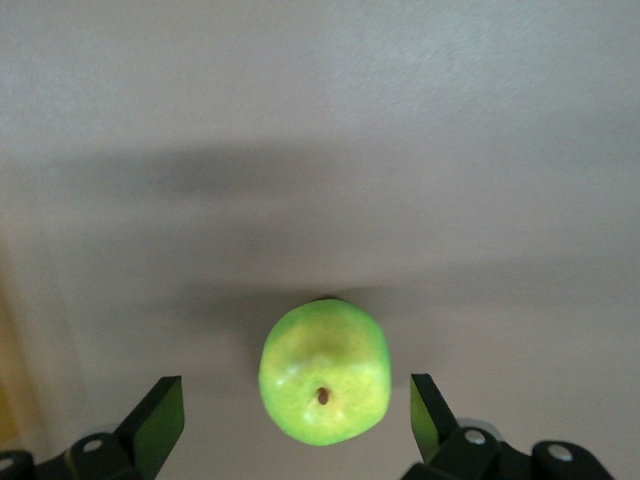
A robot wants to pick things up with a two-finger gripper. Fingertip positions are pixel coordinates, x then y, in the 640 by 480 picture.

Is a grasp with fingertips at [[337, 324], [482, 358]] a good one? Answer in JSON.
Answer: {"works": false, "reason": "finger_hits_object"}

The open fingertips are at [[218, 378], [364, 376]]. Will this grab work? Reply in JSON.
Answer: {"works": false, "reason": "finger_hits_object"}

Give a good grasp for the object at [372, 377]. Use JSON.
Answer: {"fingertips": [[250, 360], [402, 367]]}

